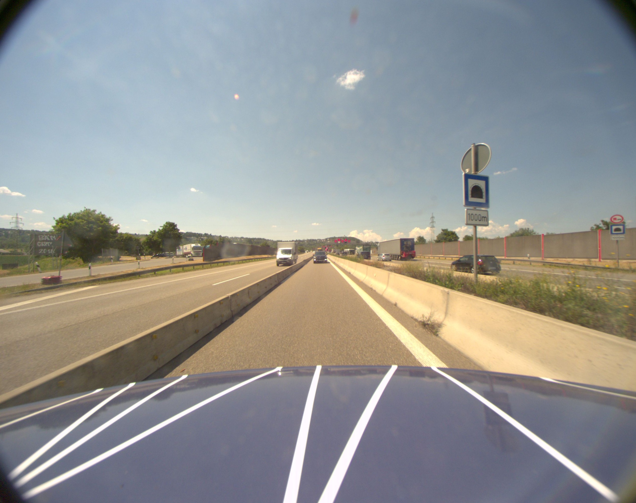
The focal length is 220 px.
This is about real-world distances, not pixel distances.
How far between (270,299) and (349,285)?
13.6 feet

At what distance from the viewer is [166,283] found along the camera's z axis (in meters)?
14.1

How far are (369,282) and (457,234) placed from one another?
82803 mm

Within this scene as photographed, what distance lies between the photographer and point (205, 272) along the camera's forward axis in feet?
71.6

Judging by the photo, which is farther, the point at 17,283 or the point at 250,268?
the point at 250,268

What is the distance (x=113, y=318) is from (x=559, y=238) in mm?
41830

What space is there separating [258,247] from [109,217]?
138 ft

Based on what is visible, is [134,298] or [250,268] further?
[250,268]

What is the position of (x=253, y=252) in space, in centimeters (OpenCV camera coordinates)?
(-2086, -36, 7048)

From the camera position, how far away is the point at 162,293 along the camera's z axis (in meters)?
10.4

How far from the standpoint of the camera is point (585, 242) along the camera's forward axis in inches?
985

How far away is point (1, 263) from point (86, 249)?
50.2 metres

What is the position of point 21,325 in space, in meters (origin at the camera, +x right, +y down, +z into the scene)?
(-8.00, 1.90, 6.00)

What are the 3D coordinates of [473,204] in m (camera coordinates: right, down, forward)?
(3.87, -1.24, 5.59)

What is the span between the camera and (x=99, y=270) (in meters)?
23.5

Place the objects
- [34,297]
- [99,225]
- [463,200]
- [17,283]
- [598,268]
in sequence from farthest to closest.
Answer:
[99,225] > [598,268] > [17,283] > [34,297] > [463,200]

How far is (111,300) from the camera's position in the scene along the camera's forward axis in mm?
9115

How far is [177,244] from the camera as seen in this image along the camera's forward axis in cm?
5619

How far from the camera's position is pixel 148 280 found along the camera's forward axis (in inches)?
640

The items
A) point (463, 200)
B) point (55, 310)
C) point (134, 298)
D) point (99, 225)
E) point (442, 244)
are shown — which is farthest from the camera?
point (442, 244)

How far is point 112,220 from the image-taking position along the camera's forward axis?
4154 centimetres

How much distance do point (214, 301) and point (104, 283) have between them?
37.1 ft

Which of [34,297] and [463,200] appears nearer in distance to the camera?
[463,200]
